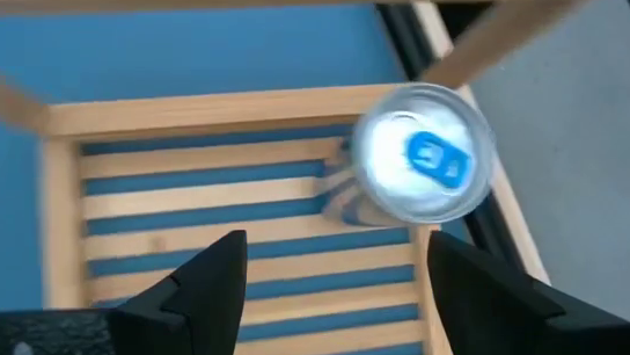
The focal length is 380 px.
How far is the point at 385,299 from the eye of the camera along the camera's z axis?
25.5 cm

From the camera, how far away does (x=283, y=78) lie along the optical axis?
10.84 inches

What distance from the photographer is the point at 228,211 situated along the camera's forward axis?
0.831 ft

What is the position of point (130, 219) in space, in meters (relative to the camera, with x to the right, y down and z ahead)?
(-0.122, 0.028, 0.244)

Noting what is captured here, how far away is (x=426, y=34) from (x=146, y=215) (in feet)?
0.76

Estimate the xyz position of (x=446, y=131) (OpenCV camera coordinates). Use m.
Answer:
(0.046, -0.016, 0.133)

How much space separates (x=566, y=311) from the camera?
0.207 feet

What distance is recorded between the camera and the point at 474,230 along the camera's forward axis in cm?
26.8

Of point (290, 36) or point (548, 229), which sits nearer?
point (290, 36)

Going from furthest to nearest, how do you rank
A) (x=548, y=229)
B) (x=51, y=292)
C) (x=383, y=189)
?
(x=548, y=229)
(x=51, y=292)
(x=383, y=189)

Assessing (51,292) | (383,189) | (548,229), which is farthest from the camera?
(548,229)

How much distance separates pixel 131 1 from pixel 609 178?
1.40 meters

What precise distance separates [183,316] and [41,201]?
0.24 m

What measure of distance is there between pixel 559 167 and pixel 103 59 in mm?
1227

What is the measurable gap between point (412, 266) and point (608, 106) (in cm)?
127.1

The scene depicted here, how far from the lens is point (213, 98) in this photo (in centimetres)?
23.7

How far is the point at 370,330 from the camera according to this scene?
25.0 centimetres

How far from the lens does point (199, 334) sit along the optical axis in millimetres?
67

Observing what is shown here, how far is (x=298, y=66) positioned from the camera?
0.28 m

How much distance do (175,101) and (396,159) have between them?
0.16m

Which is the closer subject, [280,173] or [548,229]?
[280,173]

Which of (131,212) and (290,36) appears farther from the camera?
(290,36)

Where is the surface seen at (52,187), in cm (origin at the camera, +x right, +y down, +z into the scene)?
(-16.4, 0.6, 22.9)
